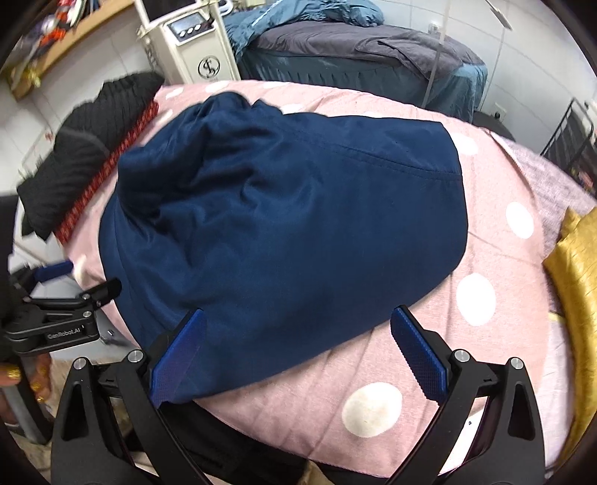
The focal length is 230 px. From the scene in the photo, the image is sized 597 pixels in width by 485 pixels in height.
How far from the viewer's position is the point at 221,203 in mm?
159

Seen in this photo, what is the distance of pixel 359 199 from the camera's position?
6.48 inches

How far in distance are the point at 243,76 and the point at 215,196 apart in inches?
66.95

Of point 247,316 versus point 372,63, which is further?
point 372,63

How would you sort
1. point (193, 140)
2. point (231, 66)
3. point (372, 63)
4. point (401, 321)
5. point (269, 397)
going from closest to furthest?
point (401, 321)
point (193, 140)
point (269, 397)
point (372, 63)
point (231, 66)

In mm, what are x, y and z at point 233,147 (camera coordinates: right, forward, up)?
(-48, 155, 71)

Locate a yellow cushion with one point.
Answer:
[575, 261]

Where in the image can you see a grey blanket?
[358, 45]

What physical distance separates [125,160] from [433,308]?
35.9 cm

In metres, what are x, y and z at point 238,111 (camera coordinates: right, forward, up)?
(-0.046, 0.151, 0.101)

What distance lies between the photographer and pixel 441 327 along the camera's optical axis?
0.229m

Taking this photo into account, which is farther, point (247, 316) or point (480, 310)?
point (480, 310)

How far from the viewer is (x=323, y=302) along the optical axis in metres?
0.167

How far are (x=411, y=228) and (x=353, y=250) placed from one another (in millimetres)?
63

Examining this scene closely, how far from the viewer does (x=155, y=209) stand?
0.571 ft

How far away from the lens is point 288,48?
2.987 feet

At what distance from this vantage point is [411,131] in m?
0.189

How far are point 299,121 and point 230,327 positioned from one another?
6.45 inches

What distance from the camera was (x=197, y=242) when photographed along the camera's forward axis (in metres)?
0.157
